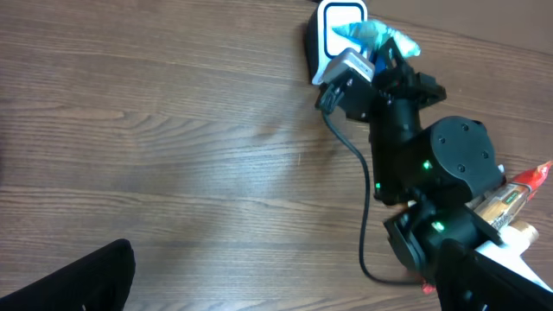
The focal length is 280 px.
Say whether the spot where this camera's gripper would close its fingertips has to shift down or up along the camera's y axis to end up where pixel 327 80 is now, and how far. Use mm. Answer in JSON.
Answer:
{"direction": "up", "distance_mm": 118}

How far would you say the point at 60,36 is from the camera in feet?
1.386

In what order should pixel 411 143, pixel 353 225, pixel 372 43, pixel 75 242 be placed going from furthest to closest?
1. pixel 353 225
2. pixel 75 242
3. pixel 372 43
4. pixel 411 143

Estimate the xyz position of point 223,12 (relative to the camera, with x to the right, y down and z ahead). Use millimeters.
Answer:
(-97, -252, 487)

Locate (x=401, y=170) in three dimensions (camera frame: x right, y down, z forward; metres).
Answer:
(0.124, 0.014, 0.283)

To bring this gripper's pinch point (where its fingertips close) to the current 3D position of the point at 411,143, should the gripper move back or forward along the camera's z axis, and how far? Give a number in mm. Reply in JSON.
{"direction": "forward", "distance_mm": 172}

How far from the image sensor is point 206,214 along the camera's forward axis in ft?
1.463

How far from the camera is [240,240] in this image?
455mm

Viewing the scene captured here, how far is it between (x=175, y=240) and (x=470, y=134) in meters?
0.405

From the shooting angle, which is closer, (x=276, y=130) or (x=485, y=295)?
(x=485, y=295)

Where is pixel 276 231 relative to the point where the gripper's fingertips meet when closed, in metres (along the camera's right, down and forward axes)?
(-0.002, 0.092, 0.375)

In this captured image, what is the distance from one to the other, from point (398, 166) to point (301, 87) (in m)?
0.272

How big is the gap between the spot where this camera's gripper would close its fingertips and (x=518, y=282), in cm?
6.4

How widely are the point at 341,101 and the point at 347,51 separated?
2.19 inches

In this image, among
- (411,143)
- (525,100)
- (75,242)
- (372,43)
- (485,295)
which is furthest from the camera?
(525,100)

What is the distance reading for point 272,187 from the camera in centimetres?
47.6

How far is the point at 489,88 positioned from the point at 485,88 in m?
0.012

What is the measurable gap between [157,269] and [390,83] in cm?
41.2

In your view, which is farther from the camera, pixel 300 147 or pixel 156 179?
pixel 300 147

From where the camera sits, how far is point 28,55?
1.345 feet

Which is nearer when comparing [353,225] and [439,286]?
[439,286]

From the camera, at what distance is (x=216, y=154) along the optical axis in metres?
0.459

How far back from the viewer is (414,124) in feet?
1.015

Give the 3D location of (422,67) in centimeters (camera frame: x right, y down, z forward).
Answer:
(29.6, -18.3, 57.6)

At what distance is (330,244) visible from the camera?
49.0 centimetres

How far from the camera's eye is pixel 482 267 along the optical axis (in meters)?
0.067

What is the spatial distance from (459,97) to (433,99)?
0.348 meters
